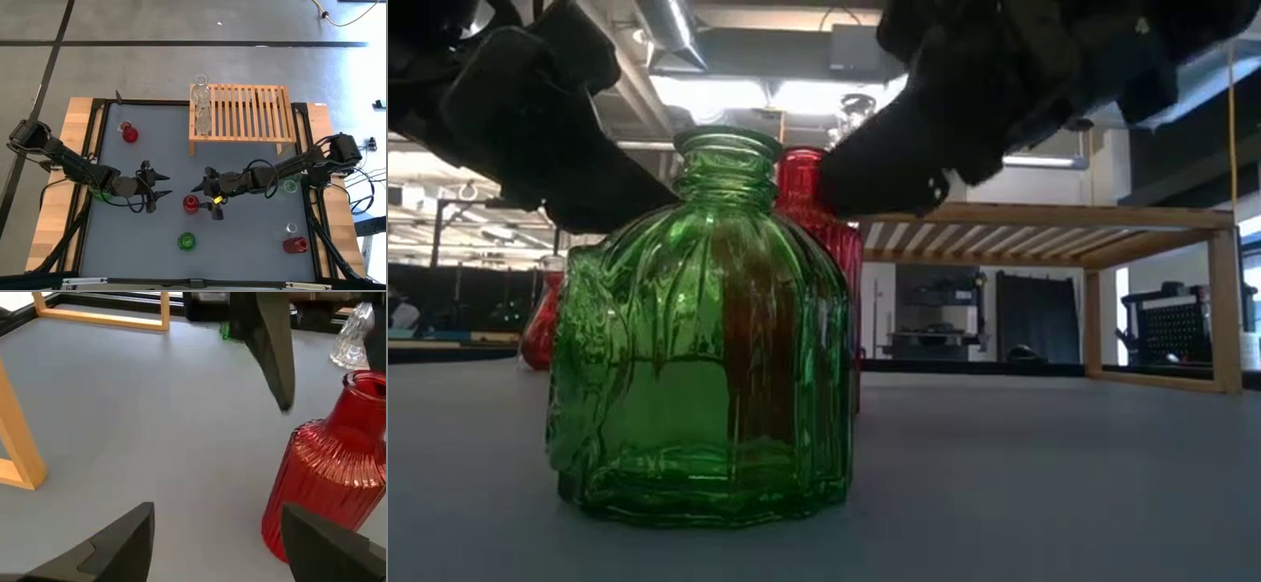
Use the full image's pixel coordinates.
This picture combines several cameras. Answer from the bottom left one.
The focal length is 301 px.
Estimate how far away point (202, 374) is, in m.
0.403
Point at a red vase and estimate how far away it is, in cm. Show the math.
Location: (334, 473)
Endpoints: (292, 433), (379, 500)
Size in pixels = √((379 - 292)² + (500 - 433)²) = 110 px
Physical size ≈ 5.5 cm
Distance from the camera = focal length × physical size / size in pixels = 301 × 5.5 / 110 = 15.1 cm
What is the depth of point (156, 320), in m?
0.522
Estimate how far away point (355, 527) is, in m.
0.170
